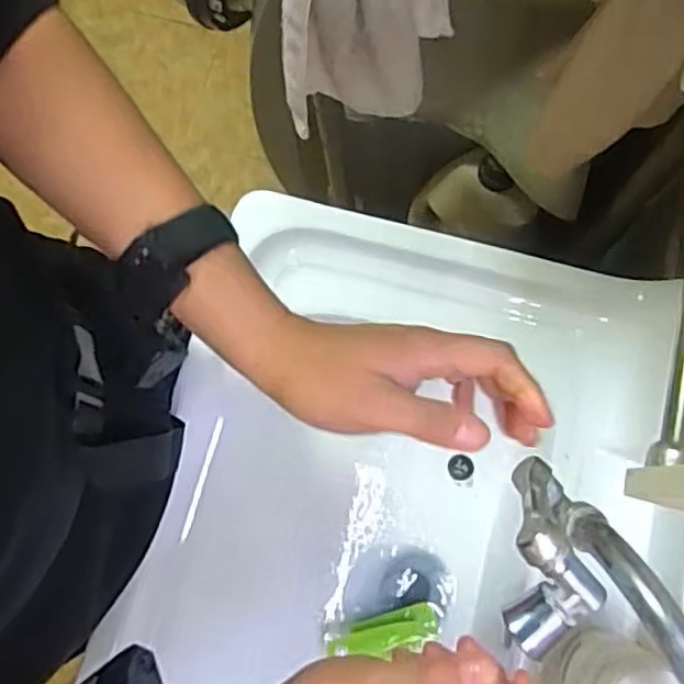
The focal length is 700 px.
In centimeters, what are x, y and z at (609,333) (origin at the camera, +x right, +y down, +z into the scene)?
(25.3, -1.0, 64.5)

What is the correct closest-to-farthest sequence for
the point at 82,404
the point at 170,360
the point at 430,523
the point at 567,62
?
the point at 170,360, the point at 82,404, the point at 567,62, the point at 430,523

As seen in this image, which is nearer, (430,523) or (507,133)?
(430,523)

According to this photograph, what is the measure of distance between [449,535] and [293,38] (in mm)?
516

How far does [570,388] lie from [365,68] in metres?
0.36

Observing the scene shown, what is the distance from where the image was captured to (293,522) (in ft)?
2.56

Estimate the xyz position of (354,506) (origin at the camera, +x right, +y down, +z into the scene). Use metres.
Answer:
(0.016, 0.170, 0.769)

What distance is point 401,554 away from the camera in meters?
0.76

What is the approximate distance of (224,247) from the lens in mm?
369

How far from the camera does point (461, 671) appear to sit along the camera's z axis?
0.35 meters

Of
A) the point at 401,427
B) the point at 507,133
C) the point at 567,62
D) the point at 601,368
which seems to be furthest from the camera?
the point at 507,133

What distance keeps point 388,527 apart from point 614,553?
44.2 cm

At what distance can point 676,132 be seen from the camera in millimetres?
690

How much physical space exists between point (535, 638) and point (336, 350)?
0.528 feet

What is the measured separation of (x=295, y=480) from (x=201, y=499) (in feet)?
0.34

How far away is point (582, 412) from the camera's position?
0.65m

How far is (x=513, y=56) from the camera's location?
31.96 inches

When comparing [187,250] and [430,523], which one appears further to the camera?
[430,523]

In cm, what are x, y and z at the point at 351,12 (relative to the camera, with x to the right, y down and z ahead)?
(0.9, -28.4, 57.6)

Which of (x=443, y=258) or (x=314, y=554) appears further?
(x=314, y=554)

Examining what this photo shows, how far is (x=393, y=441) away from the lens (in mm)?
758

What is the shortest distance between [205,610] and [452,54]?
694 millimetres

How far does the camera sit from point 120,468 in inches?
18.54
